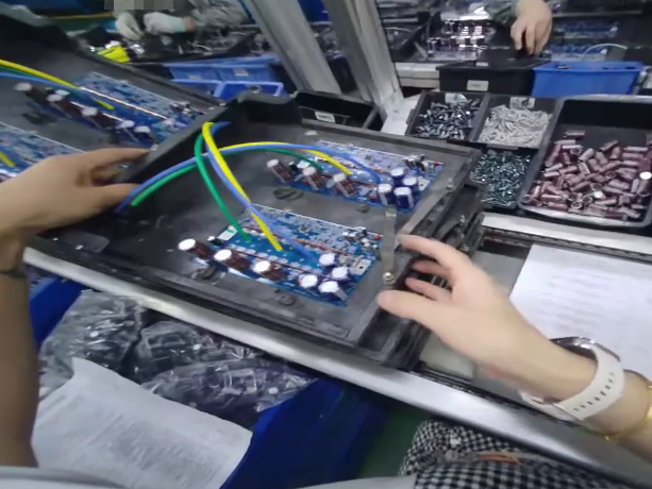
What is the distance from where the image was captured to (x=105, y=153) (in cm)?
38.4

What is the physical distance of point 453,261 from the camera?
0.706 ft

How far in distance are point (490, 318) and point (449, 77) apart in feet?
2.21

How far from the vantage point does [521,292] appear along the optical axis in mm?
422

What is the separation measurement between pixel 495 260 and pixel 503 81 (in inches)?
17.17

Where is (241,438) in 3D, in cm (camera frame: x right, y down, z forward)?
(-11.5, 37.3, 51.3)

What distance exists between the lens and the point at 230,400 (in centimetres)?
54.9

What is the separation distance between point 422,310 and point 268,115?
400mm

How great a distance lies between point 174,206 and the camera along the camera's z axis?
0.43 m

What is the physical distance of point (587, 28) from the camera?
0.71 metres

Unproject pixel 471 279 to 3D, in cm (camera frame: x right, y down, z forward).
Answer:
(9.3, 3.0, 19.7)

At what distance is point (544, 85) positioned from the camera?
513 mm

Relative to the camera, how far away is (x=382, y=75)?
653mm

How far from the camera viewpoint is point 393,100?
692 mm

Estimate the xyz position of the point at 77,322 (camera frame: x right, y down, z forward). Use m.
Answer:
(-0.396, 0.183, 0.710)

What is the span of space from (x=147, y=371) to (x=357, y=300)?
509mm
